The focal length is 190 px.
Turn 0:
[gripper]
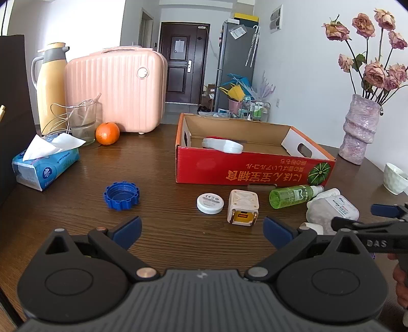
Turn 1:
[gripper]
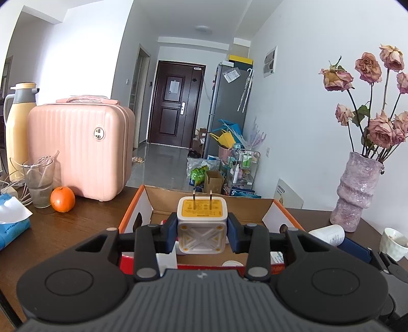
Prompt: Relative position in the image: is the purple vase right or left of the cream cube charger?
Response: Right

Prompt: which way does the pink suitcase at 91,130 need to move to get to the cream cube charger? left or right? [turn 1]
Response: Right

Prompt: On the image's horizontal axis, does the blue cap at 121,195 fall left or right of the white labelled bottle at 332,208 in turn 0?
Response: Left

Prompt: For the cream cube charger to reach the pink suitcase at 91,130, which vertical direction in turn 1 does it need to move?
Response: Up

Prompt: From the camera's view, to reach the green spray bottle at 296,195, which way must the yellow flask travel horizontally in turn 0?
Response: Right

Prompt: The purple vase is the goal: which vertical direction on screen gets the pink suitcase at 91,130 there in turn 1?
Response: Down

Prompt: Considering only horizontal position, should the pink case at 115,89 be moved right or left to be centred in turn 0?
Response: Right

